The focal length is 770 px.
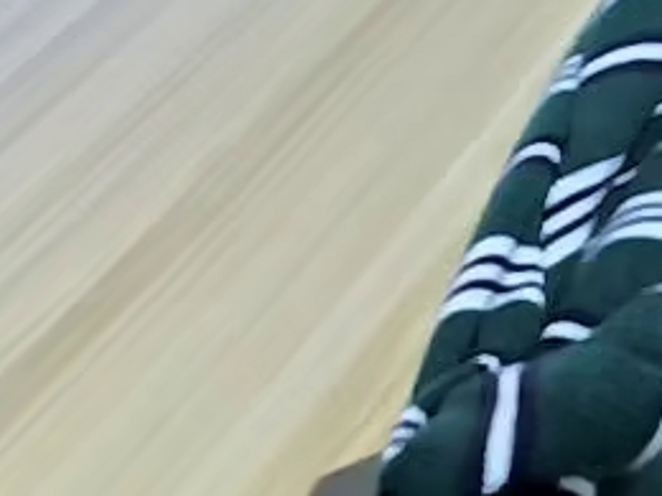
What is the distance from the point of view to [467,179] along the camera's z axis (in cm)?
26.6

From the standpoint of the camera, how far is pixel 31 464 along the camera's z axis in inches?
9.94

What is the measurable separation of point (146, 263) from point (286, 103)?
93 mm

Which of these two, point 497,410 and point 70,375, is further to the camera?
point 70,375

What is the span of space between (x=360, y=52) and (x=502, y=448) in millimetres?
291

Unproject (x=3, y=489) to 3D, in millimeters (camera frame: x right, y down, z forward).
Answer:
(-105, 78, 249)

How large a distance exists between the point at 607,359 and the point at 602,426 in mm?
10

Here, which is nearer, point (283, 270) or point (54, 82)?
point (283, 270)

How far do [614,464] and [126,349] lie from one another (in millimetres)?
219

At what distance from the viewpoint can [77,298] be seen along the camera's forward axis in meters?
0.309

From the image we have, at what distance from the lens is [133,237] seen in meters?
0.323

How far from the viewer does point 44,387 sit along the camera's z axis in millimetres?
279

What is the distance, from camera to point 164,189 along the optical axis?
339mm

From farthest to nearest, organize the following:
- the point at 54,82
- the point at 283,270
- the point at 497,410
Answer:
the point at 54,82, the point at 283,270, the point at 497,410

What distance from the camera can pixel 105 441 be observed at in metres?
0.246

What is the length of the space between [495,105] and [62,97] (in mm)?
270

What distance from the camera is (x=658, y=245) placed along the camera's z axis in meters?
0.114

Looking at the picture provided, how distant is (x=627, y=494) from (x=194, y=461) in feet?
0.454

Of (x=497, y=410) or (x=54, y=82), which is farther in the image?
(x=54, y=82)

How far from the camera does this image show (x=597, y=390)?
0.082 metres

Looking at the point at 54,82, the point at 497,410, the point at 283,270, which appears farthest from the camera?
the point at 54,82

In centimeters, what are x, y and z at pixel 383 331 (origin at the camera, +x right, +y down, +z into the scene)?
(1.6, 2.5, 23.0)

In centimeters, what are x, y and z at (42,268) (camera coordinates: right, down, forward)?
(-11.9, 1.0, 33.8)
